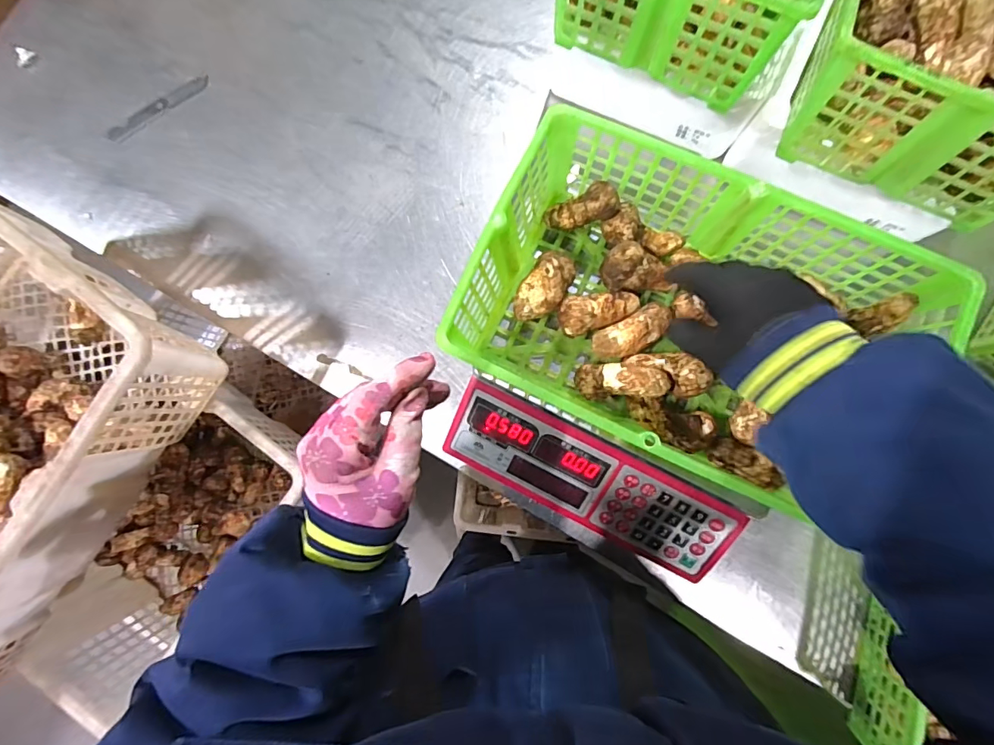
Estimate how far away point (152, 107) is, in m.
0.617
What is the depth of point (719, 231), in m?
0.330
